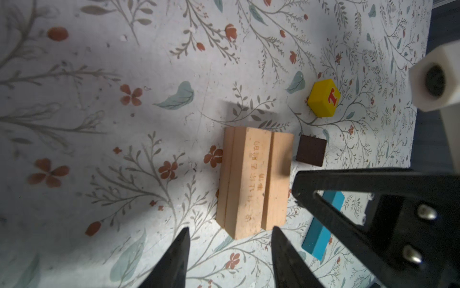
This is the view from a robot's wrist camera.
**Please work out how wide the tan plank at [251, 139] is. Give it in centimetres. Leave out the unit.**
2.7

**How long is the tan plank at [251, 139] in actual size (centimetres)? Leave out the unit.**
7.5

**What distance is the tan plank at [251, 139] from the camera at (centimetres)? Leave out the unit.**
11.3

